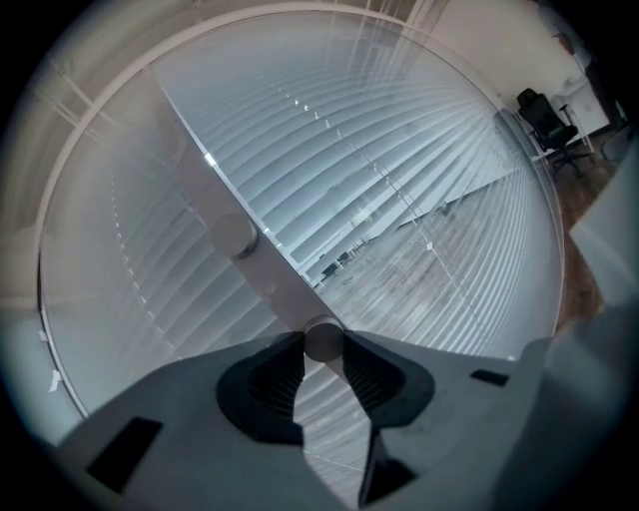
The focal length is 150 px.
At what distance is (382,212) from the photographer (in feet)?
0.510

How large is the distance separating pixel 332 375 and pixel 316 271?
0.371 ft

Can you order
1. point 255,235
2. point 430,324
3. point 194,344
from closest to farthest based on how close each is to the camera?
point 255,235, point 194,344, point 430,324

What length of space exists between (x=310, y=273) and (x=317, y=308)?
3.9cm

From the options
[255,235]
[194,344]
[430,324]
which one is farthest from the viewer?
[430,324]

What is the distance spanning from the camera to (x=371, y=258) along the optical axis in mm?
150

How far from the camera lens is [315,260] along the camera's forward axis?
0.145m

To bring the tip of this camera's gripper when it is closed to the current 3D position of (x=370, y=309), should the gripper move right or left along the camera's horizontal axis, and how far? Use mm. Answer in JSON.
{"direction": "right", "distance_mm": 43}

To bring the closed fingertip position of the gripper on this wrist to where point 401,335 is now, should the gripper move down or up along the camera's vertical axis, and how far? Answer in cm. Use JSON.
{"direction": "down", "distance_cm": 3.7}

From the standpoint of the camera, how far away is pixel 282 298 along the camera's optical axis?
10.3 cm

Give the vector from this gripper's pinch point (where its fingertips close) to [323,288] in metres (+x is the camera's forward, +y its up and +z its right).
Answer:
(0.034, 0.021, -0.005)

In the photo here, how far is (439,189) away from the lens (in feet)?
0.545

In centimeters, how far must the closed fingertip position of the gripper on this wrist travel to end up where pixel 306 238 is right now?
8.3

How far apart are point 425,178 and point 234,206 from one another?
0.743 feet

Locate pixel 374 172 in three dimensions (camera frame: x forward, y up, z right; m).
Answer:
(0.158, 0.099, 0.063)

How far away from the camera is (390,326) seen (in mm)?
147

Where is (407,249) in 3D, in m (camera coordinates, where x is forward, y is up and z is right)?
(0.155, 0.008, 0.097)

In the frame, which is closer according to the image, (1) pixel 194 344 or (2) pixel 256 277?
(2) pixel 256 277

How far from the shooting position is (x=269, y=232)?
0.143m

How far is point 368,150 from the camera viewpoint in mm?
160

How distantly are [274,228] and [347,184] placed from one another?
92 millimetres

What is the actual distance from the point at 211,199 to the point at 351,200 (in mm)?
133

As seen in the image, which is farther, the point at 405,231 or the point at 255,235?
the point at 405,231

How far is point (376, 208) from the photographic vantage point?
155 mm

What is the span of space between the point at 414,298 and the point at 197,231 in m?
0.253

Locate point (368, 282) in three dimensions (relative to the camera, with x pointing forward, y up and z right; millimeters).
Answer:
(148, -28, 49)
